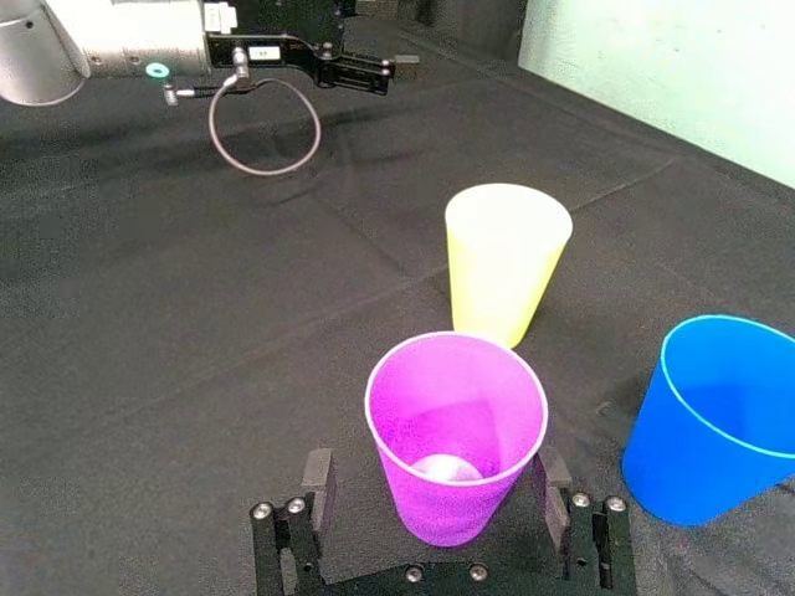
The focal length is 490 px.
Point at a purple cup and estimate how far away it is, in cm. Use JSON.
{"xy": [456, 410], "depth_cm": 22.2}
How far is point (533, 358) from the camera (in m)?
0.289
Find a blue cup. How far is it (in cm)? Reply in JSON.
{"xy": [711, 446], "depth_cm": 16.8}
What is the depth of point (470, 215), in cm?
26.3
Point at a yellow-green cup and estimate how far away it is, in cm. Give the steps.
Location: (492, 245)
Edge pixels: (447, 245), (551, 277)
Span in pixels = √((551 - 447)² + (277 - 245)²) = 109 px
Actual span ≈ 5.5 cm
Distance = focal length · actual span / span in pixels = 490 · 5.5 / 109 = 24.7 cm
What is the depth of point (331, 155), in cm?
46.2
